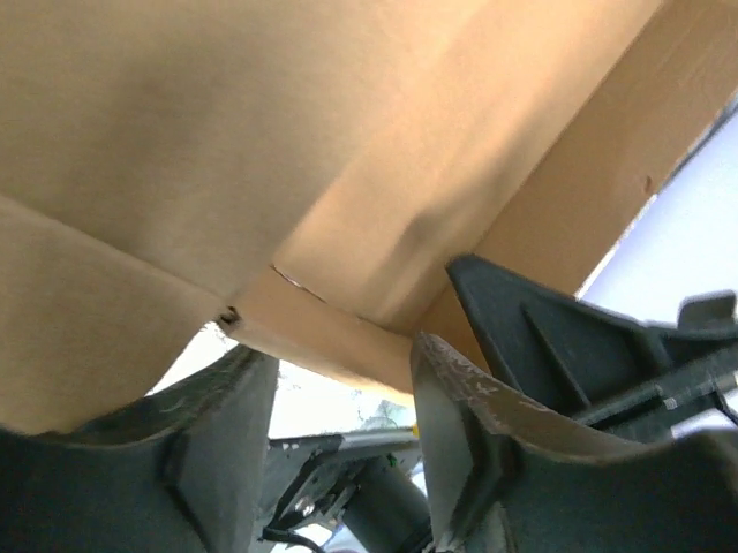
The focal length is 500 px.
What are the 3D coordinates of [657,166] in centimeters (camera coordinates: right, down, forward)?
(14.2, -5.4, 24.9)

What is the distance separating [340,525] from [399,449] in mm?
79

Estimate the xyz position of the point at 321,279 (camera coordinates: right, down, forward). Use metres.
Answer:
(-0.020, 0.001, 0.206)

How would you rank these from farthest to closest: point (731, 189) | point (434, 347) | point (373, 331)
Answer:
point (731, 189)
point (373, 331)
point (434, 347)

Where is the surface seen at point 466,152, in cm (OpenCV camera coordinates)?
(4.4, -5.7, 22.9)

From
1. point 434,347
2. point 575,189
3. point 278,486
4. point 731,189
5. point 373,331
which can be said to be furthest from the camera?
point 731,189

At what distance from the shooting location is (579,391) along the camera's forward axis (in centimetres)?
19.6

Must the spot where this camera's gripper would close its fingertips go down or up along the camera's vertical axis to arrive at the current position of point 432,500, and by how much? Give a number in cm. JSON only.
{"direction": "down", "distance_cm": 3.1}

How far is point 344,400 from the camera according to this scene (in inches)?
12.63

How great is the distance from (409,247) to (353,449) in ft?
0.628

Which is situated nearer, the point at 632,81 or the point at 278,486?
the point at 632,81

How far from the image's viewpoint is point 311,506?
1.179ft

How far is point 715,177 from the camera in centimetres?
61.4

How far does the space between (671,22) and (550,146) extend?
0.087 metres

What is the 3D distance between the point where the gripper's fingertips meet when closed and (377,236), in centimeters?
8.0

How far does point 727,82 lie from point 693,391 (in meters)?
0.154

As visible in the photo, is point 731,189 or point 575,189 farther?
point 731,189

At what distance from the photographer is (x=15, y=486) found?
0.038 m

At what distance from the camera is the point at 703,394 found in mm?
210

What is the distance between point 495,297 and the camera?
0.687 feet

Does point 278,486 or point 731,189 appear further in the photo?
point 731,189

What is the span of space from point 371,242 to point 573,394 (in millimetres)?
102

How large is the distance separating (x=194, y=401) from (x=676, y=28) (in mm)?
303

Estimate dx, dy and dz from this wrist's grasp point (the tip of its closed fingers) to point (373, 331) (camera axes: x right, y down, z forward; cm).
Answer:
(0.9, 0.6, 8.6)

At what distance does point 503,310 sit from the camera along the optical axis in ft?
0.683

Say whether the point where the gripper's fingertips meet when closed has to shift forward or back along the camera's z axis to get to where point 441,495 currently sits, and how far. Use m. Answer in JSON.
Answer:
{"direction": "back", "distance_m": 0.047}

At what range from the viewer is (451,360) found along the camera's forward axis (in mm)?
116
